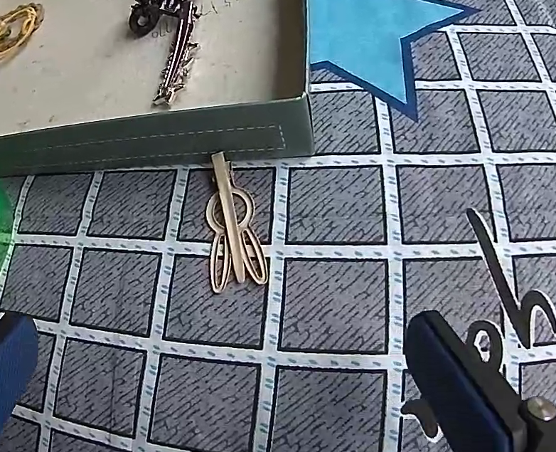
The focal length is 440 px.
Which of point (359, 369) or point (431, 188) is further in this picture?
point (431, 188)

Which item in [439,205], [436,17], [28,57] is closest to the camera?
[439,205]

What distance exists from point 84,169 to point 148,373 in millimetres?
101

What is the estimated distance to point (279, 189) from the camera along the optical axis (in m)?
0.173

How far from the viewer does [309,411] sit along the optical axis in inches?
5.44

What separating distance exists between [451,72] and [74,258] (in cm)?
19.0

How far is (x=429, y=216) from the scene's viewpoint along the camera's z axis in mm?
160

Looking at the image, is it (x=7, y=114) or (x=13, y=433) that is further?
(x=7, y=114)

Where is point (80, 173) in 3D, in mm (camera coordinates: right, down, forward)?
(-94, -25, 194)

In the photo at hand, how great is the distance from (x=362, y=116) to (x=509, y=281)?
9.1cm

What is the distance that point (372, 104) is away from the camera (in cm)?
18.3

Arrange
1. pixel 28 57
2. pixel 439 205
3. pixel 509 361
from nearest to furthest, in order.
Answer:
pixel 509 361 < pixel 439 205 < pixel 28 57

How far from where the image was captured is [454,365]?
0.085m

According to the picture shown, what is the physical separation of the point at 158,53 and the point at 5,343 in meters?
0.176

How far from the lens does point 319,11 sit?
0.699ft

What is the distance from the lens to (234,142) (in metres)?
0.167

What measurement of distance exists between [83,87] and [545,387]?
255mm

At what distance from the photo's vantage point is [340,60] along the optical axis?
0.196 meters

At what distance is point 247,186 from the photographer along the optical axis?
0.578 feet

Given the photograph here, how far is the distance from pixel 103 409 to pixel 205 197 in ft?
0.311

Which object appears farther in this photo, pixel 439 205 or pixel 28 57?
pixel 28 57

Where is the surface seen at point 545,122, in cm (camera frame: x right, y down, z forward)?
(12.2, -4.3, 16.6)

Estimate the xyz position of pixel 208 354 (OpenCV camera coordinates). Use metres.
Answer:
(-0.024, 0.046, 0.151)
